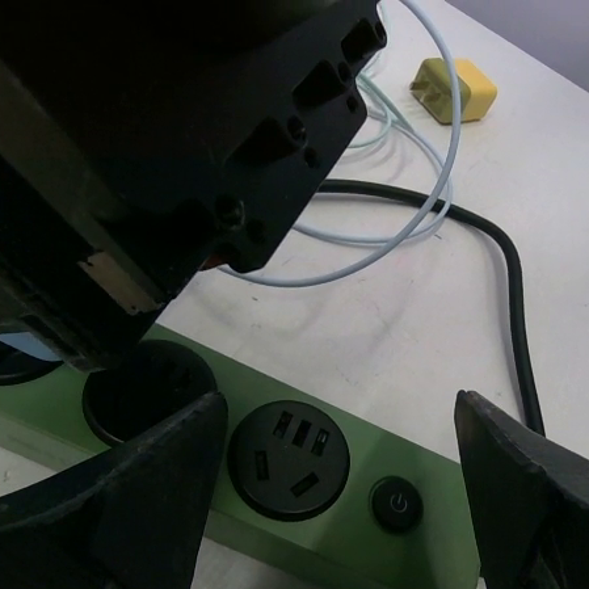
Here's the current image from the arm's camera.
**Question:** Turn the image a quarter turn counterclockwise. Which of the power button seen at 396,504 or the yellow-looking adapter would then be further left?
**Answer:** the yellow-looking adapter

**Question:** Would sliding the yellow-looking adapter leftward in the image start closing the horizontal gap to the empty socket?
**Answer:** yes

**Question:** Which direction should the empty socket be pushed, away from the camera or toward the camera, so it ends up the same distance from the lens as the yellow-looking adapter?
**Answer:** away from the camera

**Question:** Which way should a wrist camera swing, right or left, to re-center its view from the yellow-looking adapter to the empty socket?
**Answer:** left

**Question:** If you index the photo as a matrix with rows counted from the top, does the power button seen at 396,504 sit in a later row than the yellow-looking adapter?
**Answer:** yes

